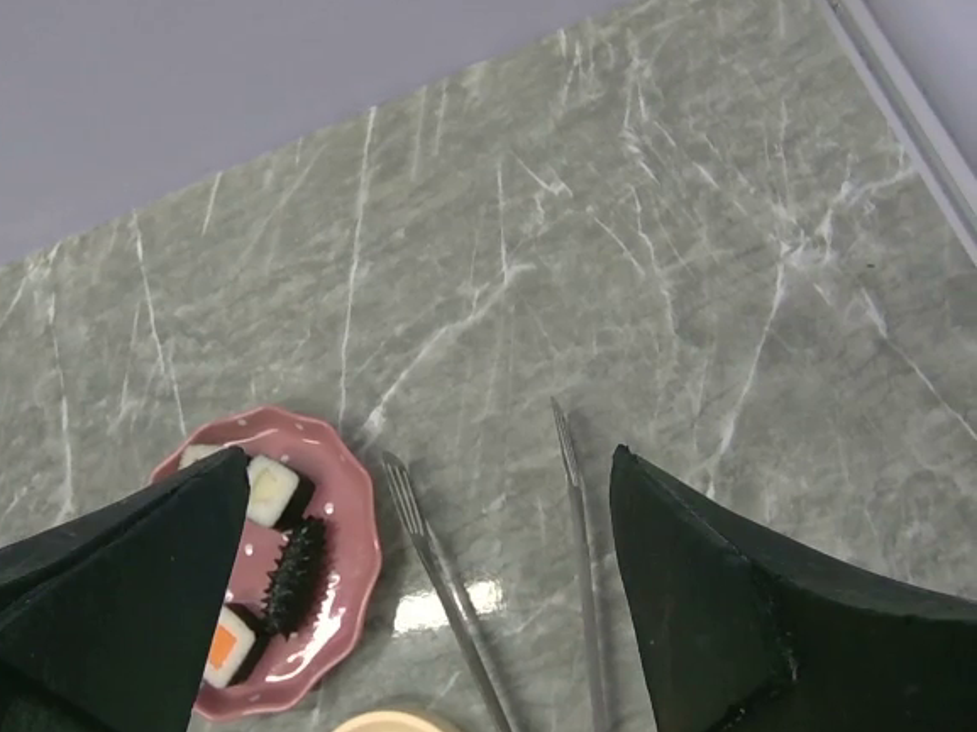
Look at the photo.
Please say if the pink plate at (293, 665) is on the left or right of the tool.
Should be left.
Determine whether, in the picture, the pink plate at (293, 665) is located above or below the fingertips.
The pink plate at (293, 665) appears below the fingertips in the picture.
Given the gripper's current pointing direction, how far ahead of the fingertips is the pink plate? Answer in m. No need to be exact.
About 0.05 m along the axis.
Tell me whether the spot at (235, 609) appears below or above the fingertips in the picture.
The spot at (235, 609) appears below the fingertips in the picture.
